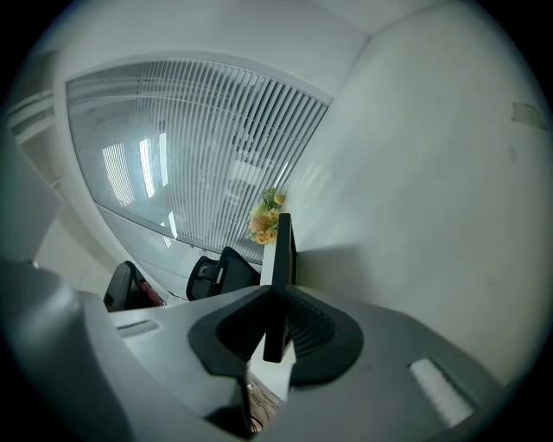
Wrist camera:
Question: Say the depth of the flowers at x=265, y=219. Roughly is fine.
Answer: 0.44 m

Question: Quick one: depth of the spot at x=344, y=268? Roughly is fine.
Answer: 0.14 m

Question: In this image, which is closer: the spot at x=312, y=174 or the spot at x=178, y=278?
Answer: the spot at x=312, y=174

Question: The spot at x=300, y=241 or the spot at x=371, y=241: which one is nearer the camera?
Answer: the spot at x=371, y=241

